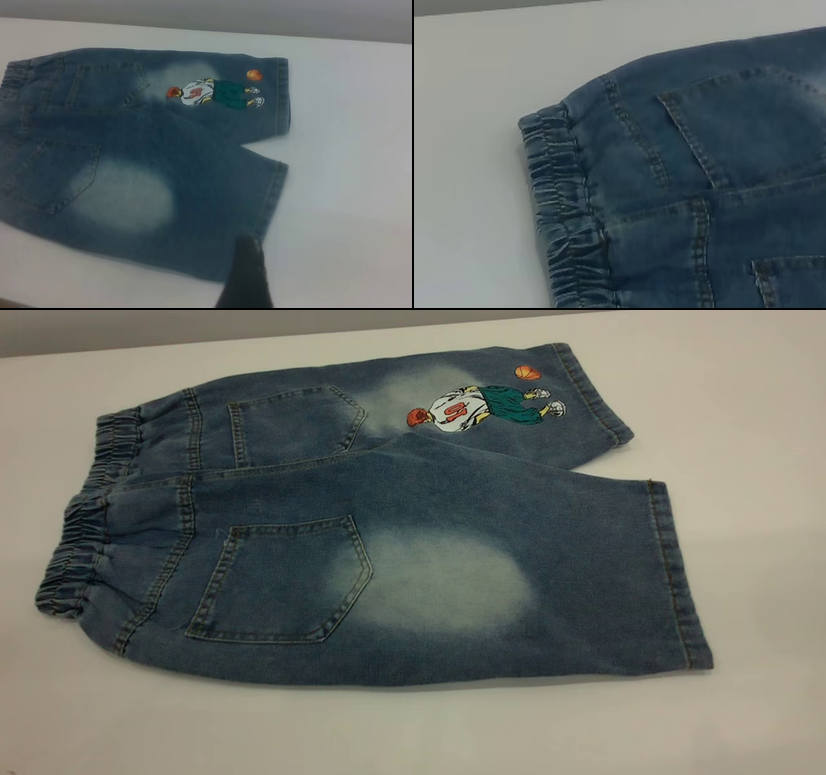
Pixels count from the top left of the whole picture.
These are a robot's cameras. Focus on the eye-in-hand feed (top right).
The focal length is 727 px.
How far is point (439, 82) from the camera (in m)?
0.646
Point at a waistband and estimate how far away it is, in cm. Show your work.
Pixel: (577, 269)
Edge pixels: (545, 250), (604, 239)
Span in pixels = √((604 - 545)² + (250 - 239)²) = 60 px
Real span ≈ 4.3 cm
Depth = focal length × real span / span in pixels = 727 × 4.3 / 60 = 52.1 cm
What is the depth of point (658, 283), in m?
0.505
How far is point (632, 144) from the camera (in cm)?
58.0
